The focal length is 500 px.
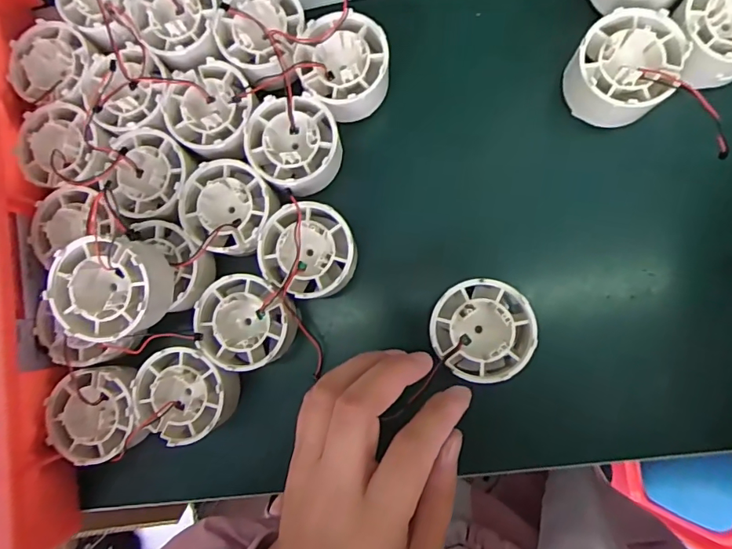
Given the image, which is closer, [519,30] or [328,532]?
[328,532]

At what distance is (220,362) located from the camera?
267 millimetres

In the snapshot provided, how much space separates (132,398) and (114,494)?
0.285ft

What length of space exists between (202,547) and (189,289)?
0.153 meters

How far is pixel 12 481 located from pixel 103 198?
6.10 inches

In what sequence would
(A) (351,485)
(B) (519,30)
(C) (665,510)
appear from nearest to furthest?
(A) (351,485)
(B) (519,30)
(C) (665,510)

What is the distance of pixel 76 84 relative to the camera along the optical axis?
0.944 feet

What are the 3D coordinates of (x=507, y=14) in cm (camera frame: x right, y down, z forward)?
(8.5, -15.8, 30.8)

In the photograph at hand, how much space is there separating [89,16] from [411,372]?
28.4cm

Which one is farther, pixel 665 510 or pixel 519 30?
pixel 665 510

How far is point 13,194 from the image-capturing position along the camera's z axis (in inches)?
10.46

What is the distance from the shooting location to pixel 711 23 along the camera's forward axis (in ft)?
0.862

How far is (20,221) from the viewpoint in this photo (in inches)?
10.92

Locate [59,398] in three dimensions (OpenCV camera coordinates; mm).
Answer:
(-176, 71, 273)

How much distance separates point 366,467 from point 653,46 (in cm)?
25.6

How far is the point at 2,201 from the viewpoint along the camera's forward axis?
255 mm

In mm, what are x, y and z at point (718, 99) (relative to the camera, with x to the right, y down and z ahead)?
(197, -98, 293)

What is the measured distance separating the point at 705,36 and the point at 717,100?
0.044 meters

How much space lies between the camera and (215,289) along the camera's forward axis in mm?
271

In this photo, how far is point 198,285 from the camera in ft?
0.904

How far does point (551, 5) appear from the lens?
30.5 cm

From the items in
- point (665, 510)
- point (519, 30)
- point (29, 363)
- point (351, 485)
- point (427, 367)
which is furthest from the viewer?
point (665, 510)
